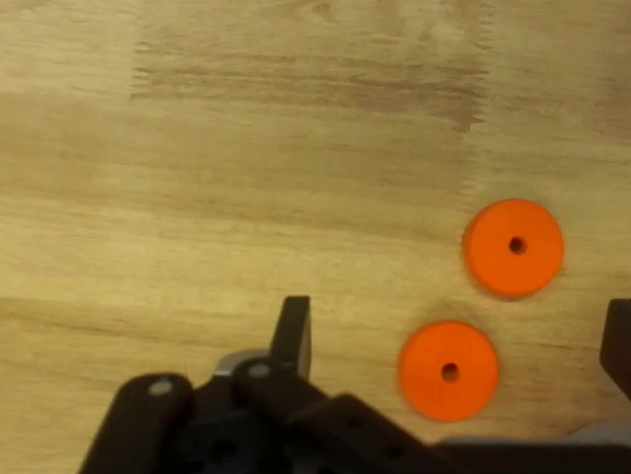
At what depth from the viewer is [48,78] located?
0.217m

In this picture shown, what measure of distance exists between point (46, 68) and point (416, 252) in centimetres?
15.6

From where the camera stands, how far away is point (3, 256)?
0.706ft

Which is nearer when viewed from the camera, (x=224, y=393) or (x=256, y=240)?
(x=224, y=393)

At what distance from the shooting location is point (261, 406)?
10.4 cm

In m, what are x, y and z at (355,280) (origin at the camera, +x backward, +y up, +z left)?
(-0.213, -0.017, -0.016)

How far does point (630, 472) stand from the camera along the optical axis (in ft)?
0.276

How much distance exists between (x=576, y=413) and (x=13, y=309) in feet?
0.724

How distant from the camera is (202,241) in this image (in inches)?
8.43

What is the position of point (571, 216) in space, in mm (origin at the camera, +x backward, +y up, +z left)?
(-212, 8, -101)

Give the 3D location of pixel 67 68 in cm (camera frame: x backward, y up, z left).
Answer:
(-21.7, 6.3, 9.3)

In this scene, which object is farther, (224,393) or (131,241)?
(131,241)

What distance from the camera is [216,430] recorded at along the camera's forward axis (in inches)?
4.40

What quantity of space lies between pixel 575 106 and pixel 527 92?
0.020 metres

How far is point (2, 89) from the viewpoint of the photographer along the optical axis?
217 millimetres

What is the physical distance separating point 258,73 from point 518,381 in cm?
15.7

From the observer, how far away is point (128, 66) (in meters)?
0.216

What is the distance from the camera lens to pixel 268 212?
214 mm

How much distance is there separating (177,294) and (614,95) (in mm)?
188

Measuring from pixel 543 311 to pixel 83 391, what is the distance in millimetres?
180

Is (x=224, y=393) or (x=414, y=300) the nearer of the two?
(x=224, y=393)
